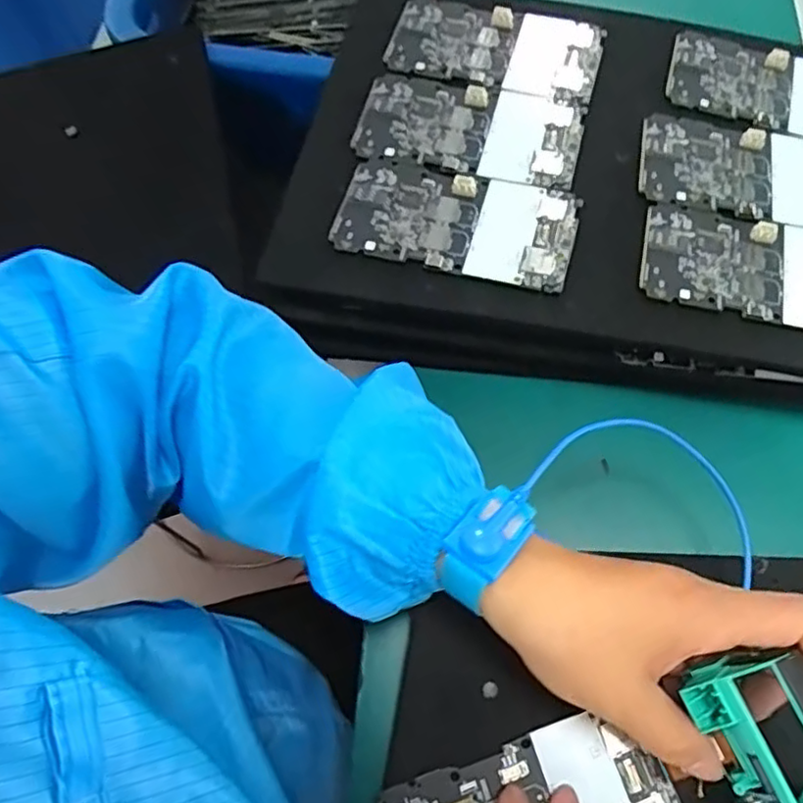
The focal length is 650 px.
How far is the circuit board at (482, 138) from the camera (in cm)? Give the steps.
Endpoints: (361, 114), (580, 147)
Actual size ≈ 13.2 cm
Size in the image = √((580 - 361)² + (147 - 114)²) = 221 px
Distance = focal length × actual size / size in the image = 650 × 13.2 / 221 = 38.8 cm
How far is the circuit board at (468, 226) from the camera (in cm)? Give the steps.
Endpoints: (341, 200), (574, 247)
Actual size ≈ 13.4 cm
Size in the image = √((574 - 341)² + (247 - 200)²) = 238 px
Distance = focal length × actual size / size in the image = 650 × 13.4 / 238 = 36.6 cm
